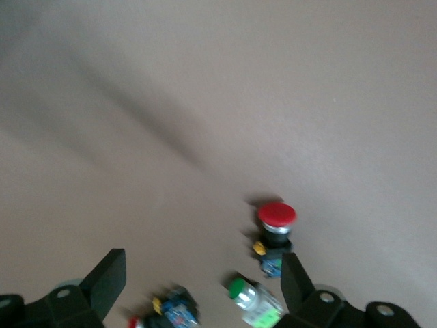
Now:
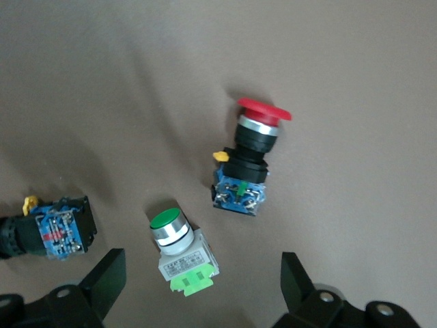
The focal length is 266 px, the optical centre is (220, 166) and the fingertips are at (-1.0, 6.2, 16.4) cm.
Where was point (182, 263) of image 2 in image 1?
[257, 313]
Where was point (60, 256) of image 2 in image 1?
out of view
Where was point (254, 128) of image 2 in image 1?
[275, 231]
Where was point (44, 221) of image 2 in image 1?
[170, 315]
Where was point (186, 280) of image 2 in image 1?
[262, 321]
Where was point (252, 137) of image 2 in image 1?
[275, 236]
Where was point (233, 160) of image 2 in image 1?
[268, 251]
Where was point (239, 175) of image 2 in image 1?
[274, 257]
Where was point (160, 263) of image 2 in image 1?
[242, 315]
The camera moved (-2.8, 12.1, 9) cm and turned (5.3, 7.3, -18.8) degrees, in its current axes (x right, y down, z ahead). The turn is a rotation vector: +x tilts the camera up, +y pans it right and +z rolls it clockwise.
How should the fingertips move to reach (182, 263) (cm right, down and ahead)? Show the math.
In image 1: (257, 313)
Lens distortion: small
Corrected for the turn = (257, 313) rotated by (-5.3, -7.3, 18.8) degrees = (168, 346)
Parallax in y = 346 - 263 = 83 px
Pixels from centre = 346 - 166 = 180 px
Depth = (focal length * move down - pixels from centre * move ahead) / parallax = (266 * 12.1 - 180 * 9) / 83 = (3218.6 - 1620) / 83 = 1598.6 / 83 = 19.3 cm
Right of the camera = (x - centre x) * depth / focal length = (182 - 220) * 19.3 / 266 = -2.8 cm
Down from the camera = (y - centre y) * depth / focal length = (263 - 166) * 19.3 / 266 = 7.0 cm
Offset = (right, down, depth) - fingertips = (-2.8, 7.0, 19.3) - (-1.0, 6.2, 16.4) = (-1.8, 0.8, 2.9) cm
Is that point where the fingertips would close? no
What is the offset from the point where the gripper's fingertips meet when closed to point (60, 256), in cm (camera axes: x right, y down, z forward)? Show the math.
In image 1: out of view, so can't triangulate
Depth by eye: about 17.9 cm
Right of the camera = (x - centre x) * depth / focal length = (60 - 220) * 17.9 / 266 = -10.8 cm
Down from the camera = (y - centre y) * depth / focal length = (256 - 166) * 17.9 / 266 = 6.1 cm
Offset = (right, down, depth) - fingertips = (-10.8, 6.1, 17.9) - (-1.0, 6.2, 16.4) = (-9.8, -0.1, 1.5) cm
Is that point where the fingertips would close? no
